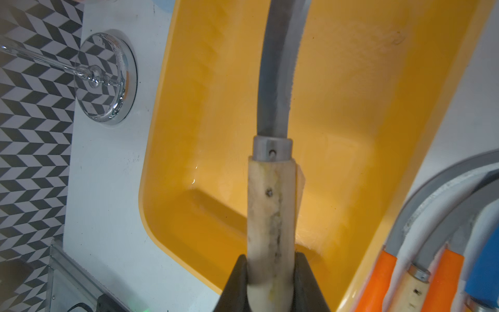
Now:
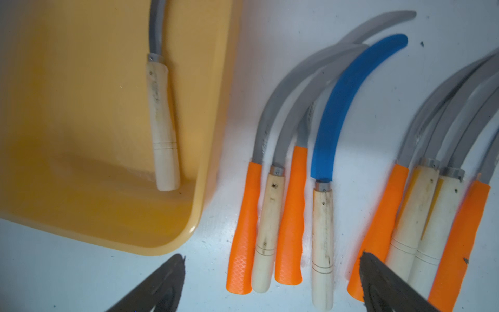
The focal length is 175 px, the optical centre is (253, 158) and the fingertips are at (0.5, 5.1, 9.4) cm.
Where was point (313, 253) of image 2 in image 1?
out of view
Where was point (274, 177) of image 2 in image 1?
[418, 282]
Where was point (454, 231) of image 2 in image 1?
out of view
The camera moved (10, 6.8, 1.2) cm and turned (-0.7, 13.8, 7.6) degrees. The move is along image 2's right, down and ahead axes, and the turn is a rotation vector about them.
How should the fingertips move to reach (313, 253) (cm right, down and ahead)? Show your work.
Match in image 1: out of view, so can't triangulate
Depth by eye ≈ 18.9 cm
Right of the camera ≈ 6.4 cm
Down from the camera ≈ 9.6 cm
From the fingertips = (right, down, depth) - fingertips = (6.4, 9.6, 18.9) - (0.5, 5.1, 9.4) = (5.9, 4.5, 9.5) cm
Between the fingers? no
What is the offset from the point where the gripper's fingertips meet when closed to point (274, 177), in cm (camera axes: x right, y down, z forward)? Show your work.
Match in image 1: (418, 282)
Lens distortion: small
Without the rotation = (418, 282) rotated by (0.7, -13.8, -7.6) degrees = (363, 242)
Disparity in x = 363 - 274 = 89 px
Pixels from centre = 363 - 253 = 110 px
Depth = (focal length × move right - pixels from centre × move ahead) / disparity = (175 × 10 - 110 × 1.2) / 89 = (1750 - 132) / 89 = 1618 / 89 = 18.2 cm
Right of the camera = (x - centre x) × depth / focal length = (274 - 253) × 18.2 / 175 = 2.2 cm
Down from the camera = (y - centre y) × depth / focal length = (177 - 158) × 18.2 / 175 = 2.0 cm
From the fingertips = (right, down, depth) - fingertips = (2.2, 2.0, 18.2) - (0.5, 5.1, 9.4) = (1.7, -3.1, 8.8) cm
Between the fingers? no
